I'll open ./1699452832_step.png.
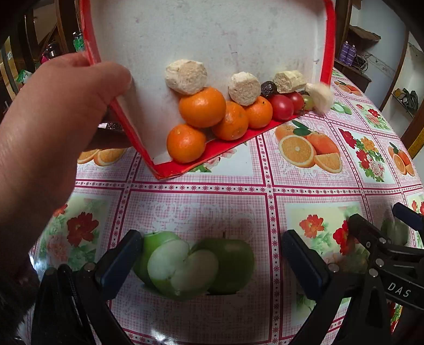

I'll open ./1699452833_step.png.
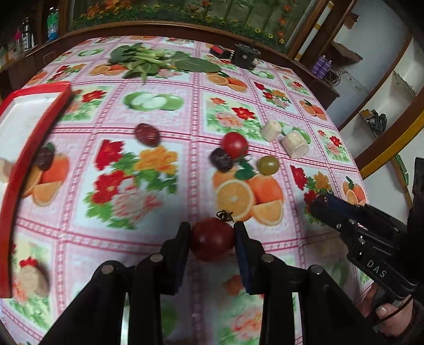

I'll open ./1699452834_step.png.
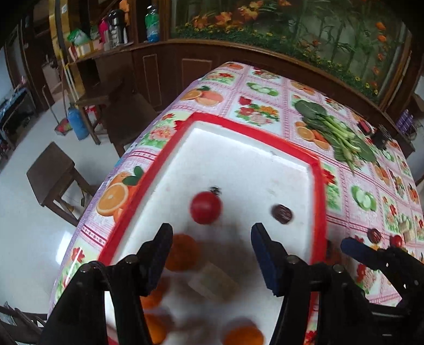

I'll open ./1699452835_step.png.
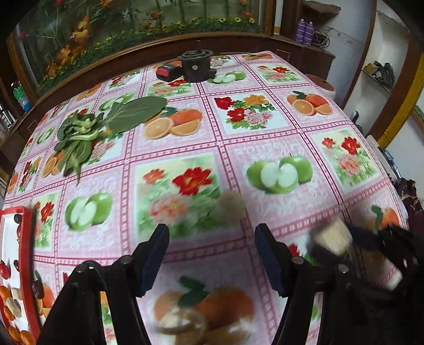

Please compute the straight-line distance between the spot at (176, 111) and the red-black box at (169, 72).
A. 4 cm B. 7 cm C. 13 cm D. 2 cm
C
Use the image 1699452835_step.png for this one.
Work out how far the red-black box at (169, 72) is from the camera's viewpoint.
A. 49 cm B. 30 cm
B
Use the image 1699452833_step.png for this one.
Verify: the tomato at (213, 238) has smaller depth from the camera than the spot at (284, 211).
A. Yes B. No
A
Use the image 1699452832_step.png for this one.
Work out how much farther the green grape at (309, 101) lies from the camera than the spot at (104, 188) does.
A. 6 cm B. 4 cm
A
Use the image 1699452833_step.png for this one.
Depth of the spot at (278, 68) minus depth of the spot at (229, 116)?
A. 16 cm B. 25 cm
B
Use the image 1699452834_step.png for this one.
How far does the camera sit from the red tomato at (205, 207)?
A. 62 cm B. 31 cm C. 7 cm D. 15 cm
D
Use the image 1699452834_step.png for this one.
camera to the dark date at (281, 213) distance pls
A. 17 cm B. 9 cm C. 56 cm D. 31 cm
A
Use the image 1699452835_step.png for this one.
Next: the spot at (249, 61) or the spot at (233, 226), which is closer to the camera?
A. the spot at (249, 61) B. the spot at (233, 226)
B
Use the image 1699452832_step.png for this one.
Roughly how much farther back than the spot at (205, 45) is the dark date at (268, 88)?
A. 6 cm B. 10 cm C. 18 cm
A
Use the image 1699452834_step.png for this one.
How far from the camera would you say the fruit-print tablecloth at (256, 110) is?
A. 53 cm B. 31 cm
B
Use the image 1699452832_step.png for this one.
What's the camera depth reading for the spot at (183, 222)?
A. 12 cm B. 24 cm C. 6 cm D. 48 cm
A
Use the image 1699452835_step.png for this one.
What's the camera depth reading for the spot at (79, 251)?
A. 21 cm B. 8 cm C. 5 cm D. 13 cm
D
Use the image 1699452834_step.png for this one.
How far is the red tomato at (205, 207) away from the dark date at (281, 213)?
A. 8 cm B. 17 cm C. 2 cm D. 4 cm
A
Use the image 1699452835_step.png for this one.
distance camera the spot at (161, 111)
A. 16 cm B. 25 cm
B
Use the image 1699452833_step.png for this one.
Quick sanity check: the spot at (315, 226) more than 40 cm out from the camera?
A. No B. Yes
A
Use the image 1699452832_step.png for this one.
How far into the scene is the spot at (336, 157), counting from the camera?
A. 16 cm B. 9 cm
A
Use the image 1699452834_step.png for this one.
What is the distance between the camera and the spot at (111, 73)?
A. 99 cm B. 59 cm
A
